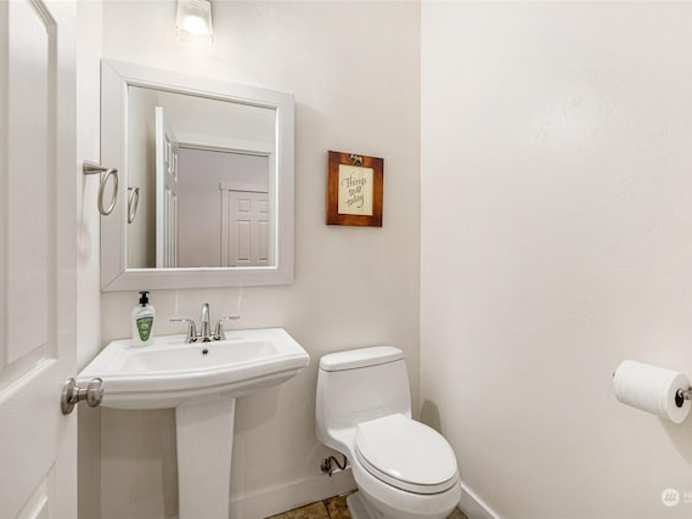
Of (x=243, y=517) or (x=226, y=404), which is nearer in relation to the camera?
(x=226, y=404)

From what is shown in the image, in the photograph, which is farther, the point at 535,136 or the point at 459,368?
the point at 459,368

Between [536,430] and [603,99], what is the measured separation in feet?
3.63

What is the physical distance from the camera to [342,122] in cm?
171

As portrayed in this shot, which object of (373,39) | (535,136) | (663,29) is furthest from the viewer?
(373,39)

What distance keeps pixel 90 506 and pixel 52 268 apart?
1.09m

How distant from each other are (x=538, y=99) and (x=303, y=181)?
995 mm

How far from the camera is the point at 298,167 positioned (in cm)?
163

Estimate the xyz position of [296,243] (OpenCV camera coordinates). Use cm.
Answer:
(-23, -7, 163)

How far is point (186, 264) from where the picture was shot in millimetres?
1472

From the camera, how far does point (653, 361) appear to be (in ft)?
2.92

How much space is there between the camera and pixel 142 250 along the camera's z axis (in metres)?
1.41

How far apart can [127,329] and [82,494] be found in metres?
0.52

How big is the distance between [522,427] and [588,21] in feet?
4.50

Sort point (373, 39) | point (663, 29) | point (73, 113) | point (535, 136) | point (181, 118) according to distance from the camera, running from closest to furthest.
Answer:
point (73, 113) → point (663, 29) → point (535, 136) → point (181, 118) → point (373, 39)

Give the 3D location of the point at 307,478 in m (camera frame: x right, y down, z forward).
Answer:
(-0.18, 1.01, 1.64)

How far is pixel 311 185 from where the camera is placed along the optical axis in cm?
166

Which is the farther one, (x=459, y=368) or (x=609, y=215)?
(x=459, y=368)

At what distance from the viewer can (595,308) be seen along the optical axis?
40.7 inches

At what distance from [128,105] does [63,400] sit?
1.16 m

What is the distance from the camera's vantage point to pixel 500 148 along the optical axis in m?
1.37

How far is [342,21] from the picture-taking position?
5.61 ft

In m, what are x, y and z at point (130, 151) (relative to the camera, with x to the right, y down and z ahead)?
(-0.82, -0.42, 1.39)
